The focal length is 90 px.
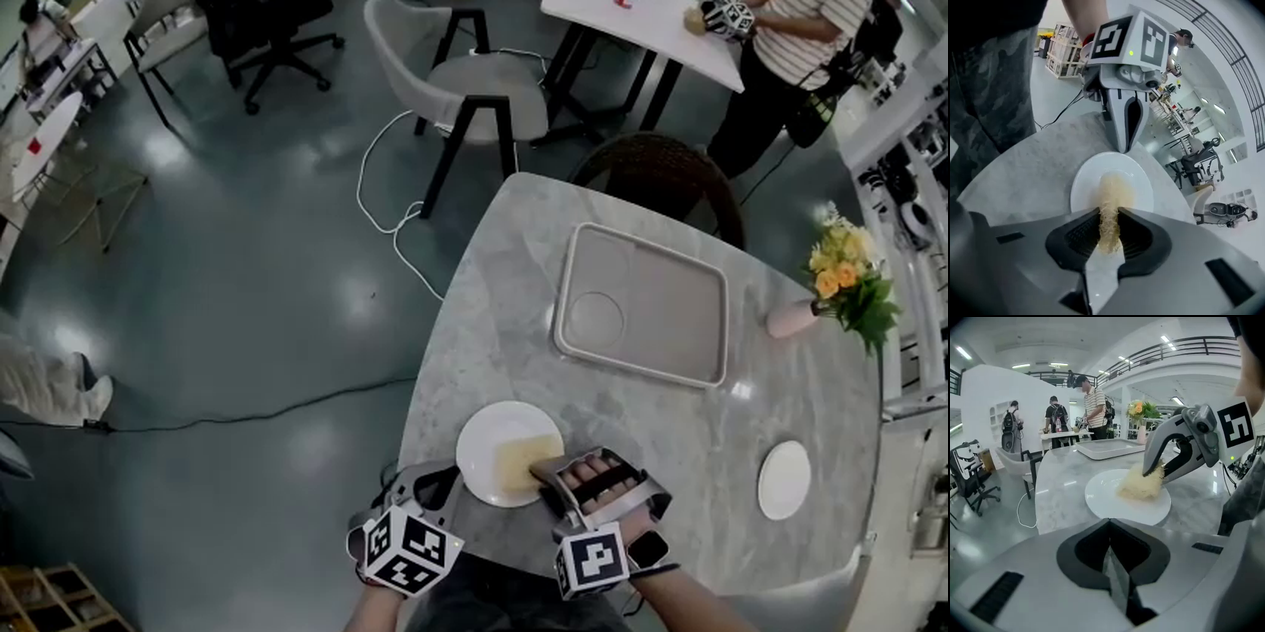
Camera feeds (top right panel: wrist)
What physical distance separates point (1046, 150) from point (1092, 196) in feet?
0.299

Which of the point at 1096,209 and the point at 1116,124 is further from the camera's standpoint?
the point at 1116,124

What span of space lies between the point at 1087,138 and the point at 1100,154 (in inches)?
1.61

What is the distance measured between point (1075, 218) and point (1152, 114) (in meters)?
3.015

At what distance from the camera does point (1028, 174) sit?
9.6 centimetres

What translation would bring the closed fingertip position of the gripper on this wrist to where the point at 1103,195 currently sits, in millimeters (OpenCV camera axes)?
(-4, -8, 4)

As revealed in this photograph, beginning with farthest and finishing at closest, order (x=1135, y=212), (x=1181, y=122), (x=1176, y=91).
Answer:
(x=1176, y=91)
(x=1181, y=122)
(x=1135, y=212)

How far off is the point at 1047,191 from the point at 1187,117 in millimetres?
3585

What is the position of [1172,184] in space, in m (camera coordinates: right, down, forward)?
(0.205, 0.086, 0.247)

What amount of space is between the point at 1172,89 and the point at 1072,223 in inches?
215.68

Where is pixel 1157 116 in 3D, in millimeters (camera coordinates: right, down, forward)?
(1640, -1380, 2685)

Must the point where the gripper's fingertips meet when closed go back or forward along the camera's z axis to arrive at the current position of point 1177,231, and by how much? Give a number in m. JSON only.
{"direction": "back", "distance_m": 0.068}

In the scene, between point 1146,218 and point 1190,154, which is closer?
point 1146,218

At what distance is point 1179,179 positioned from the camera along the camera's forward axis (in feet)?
5.310

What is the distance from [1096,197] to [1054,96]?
1.486m

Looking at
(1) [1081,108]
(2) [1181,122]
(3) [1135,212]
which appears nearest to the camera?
(3) [1135,212]

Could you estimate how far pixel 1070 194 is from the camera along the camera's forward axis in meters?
0.113

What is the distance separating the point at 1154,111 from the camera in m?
2.654

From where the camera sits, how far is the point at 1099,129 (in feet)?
0.595

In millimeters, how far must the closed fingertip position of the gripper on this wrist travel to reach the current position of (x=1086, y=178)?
41

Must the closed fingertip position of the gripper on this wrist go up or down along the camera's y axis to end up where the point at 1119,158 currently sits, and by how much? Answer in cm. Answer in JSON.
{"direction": "up", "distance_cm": 5.2}

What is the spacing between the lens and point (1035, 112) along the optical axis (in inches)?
33.77

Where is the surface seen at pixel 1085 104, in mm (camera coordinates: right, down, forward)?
(-340, -788, 1275)

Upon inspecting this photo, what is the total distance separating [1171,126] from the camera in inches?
107.60

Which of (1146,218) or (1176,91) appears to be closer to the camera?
(1146,218)

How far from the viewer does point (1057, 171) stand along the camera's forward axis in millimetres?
116

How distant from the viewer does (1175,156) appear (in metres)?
2.182
